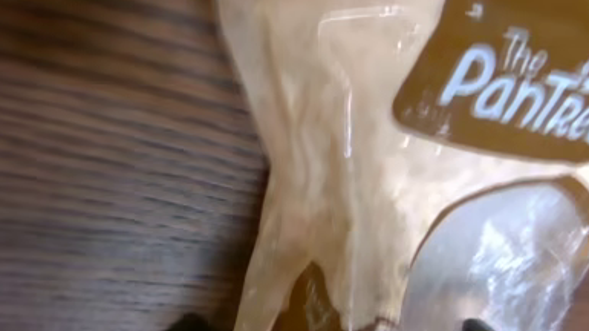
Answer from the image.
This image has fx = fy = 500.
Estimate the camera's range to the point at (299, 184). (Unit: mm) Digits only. 140
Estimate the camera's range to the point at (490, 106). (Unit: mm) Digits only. 142
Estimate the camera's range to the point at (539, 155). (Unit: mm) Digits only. 156
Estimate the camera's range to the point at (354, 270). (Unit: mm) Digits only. 149
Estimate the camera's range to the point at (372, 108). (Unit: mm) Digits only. 135
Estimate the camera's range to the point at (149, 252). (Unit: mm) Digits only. 141
